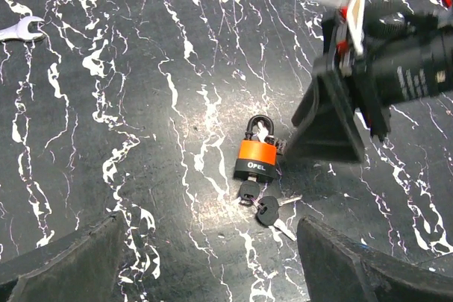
Operator: The wrench at (16, 33), relative to the gripper: left side or right side?
Robot: Left.
Operator: Lateral offset, tool tip to the padlock at (258, 152)? A rough figure will do. Write numbers in words.
Robot: Fifty-two millimetres to the right.
Operator: What distance along the pointing axis separates the jaws from the wrench at (16, 33)? A rough figure will do. Write numbers in words.
Robot: Three hundred forty-one millimetres.
Operator: Tell me whether the jaws would still fall short of the padlock at (258, 152) once pushed 100 millimetres along their axis. Yes or no?
Robot: Yes.
